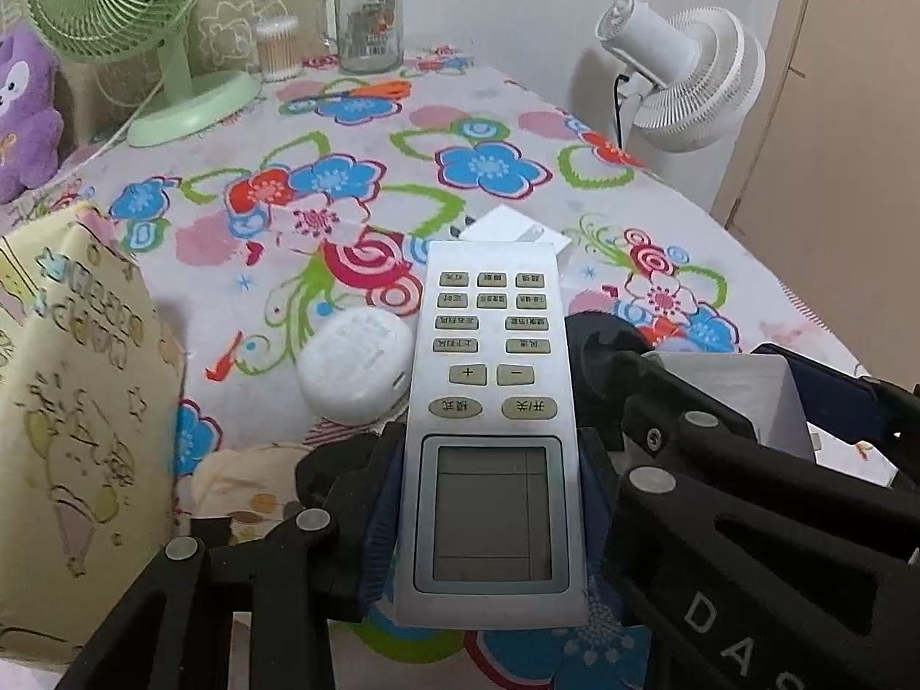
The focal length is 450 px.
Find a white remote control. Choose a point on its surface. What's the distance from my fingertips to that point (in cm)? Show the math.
Where the fingertips would meet: pixel (485, 436), depth ≈ 13.1 cm
White remote control: pixel (492, 536), depth ≈ 9.5 cm
Forward = object depth - fingertip depth = 9.5 - 13.1 = -3.6 cm
Right of the fingertips ≈ 0.2 cm
Down from the fingertips ≈ 1.5 cm
Total distance = √(forward² + right² + down²) = √((-3.6)² + 0.2² + 1.5²) = 3.9 cm
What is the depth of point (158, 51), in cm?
32.6
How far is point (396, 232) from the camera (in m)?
0.254
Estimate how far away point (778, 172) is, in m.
0.981
